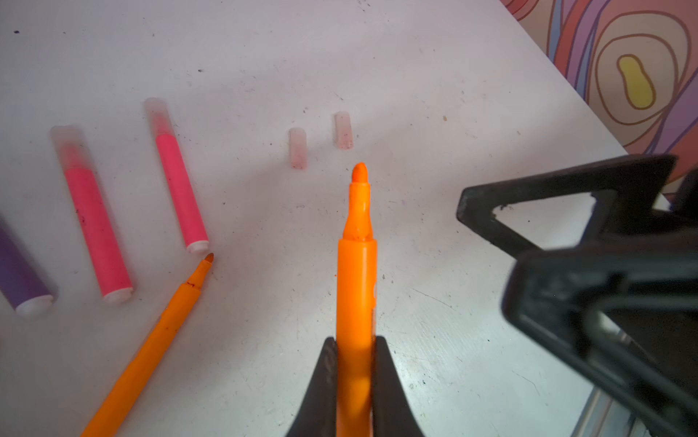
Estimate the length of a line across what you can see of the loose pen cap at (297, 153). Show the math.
Real size: about 4.2 cm
Edges: (296, 128), (299, 169)
Size in pixels = sqrt((299 - 296)^2 + (169 - 128)^2) = 41 px
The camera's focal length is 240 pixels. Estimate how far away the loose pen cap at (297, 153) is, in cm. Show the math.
Distance from the camera = focal length * real size / size in pixels = 240 * 4.2 / 41 = 24.6 cm
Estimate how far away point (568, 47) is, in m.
0.47
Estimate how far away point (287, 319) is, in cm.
19.8
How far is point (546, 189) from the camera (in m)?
0.11
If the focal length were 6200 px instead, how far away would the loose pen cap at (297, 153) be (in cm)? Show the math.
Distance from the camera = focal length * real size / size in pixels = 6200 * 4.2 / 41 = 635.1 cm
